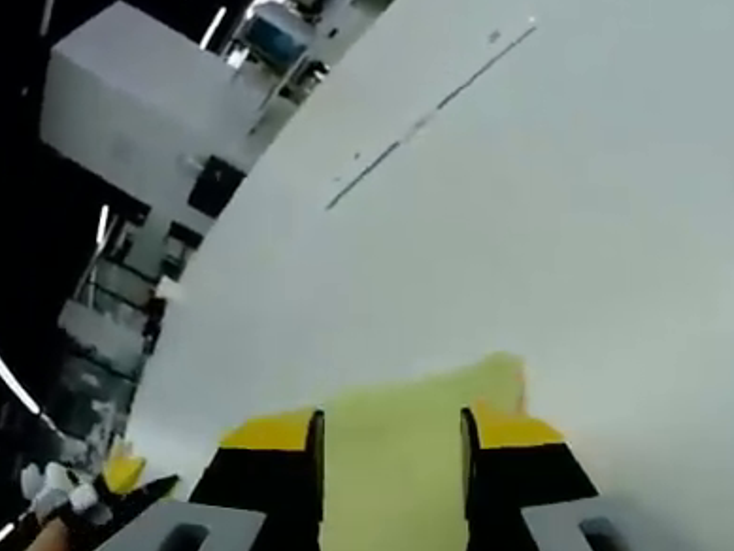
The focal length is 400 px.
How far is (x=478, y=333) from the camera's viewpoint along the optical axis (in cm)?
19.7

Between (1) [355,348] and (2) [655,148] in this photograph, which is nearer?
(2) [655,148]

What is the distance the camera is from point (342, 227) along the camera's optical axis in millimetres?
398

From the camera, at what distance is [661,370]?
11.1 centimetres

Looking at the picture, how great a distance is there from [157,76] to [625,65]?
3286 mm

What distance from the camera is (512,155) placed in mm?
230

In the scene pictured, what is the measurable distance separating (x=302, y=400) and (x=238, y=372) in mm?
196

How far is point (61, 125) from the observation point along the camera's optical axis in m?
2.492

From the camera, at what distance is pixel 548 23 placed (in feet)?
0.814

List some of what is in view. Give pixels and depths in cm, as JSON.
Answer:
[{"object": "white block", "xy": [134, 87], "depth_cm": 236.4}]

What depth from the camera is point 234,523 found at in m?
0.067

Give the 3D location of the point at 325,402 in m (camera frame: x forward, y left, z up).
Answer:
(0.283, 0.031, -0.094)

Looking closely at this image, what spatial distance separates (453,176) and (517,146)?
0.057 m

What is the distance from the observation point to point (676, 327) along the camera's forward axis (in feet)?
0.368

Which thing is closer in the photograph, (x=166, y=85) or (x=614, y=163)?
(x=614, y=163)

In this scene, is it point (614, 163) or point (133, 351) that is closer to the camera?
point (614, 163)

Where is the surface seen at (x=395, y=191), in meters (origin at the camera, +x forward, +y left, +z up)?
(0.340, -0.024, 0.072)

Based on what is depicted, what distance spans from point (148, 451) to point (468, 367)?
98.2 cm
